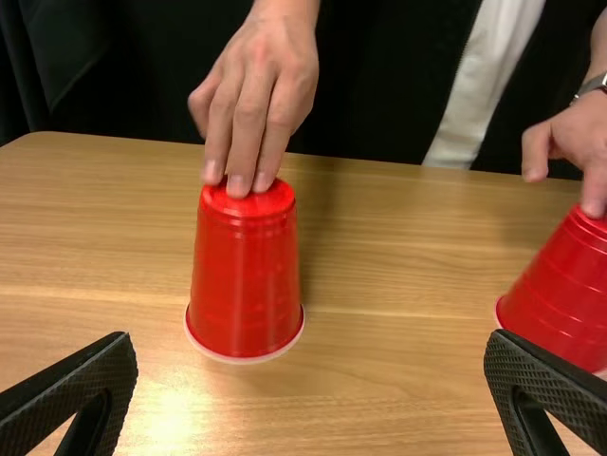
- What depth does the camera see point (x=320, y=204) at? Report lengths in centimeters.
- 47.7 cm
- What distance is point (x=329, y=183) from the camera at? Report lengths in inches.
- 21.0 in
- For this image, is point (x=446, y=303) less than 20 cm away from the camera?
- No
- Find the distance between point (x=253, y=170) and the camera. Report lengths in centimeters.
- 24.3 cm
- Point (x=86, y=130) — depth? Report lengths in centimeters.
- 65.1 cm
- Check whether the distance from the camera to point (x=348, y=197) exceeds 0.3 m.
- Yes
